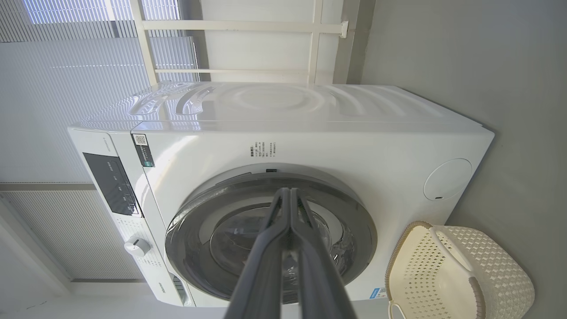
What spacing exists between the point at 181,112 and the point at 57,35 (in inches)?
45.80

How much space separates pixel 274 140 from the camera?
0.372 m

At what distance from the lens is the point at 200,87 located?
62.4 cm

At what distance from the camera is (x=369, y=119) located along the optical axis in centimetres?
41.8

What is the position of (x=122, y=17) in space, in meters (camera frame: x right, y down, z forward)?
(-0.756, -0.657, 0.961)

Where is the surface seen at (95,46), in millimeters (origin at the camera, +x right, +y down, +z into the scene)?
(-941, -555, 1017)

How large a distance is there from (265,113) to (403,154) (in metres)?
0.277

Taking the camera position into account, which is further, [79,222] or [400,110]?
[79,222]

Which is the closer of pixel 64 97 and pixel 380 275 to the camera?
pixel 380 275

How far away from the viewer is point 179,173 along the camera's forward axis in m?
0.399

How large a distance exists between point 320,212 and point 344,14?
36.30 inches

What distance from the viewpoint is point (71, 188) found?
4.811 feet

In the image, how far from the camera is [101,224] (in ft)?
5.418

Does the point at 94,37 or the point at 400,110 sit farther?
the point at 94,37

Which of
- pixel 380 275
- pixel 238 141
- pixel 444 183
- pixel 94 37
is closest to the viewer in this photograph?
pixel 238 141

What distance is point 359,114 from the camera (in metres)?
0.444

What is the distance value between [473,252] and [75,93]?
174.0 centimetres

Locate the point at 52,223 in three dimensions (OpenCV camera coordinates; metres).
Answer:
(-1.845, 0.519, 1.607)

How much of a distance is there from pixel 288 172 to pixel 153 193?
0.890 feet

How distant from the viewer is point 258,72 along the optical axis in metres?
1.071

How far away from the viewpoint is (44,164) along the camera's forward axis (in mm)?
1352

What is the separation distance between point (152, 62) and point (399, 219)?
1.145 meters

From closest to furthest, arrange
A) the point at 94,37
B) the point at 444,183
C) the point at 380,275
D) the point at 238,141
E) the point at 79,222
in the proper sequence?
the point at 238,141, the point at 444,183, the point at 380,275, the point at 94,37, the point at 79,222
